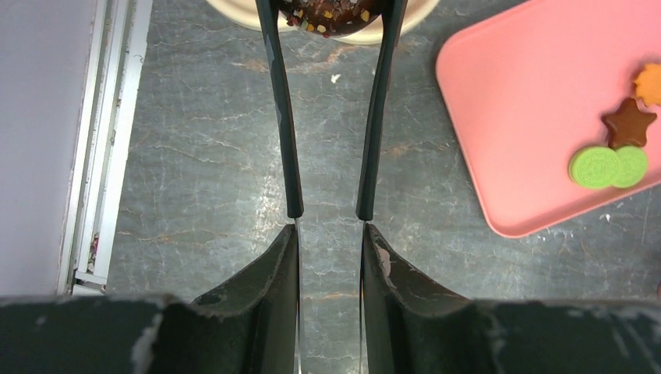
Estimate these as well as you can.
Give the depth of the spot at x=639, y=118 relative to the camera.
13.0 inches
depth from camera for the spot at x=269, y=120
13.4 inches
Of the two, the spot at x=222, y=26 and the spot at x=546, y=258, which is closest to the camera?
The spot at x=222, y=26
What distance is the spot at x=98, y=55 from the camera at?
14.0 inches
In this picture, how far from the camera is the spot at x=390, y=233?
14.5 inches
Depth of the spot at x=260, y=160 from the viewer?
13.7 inches
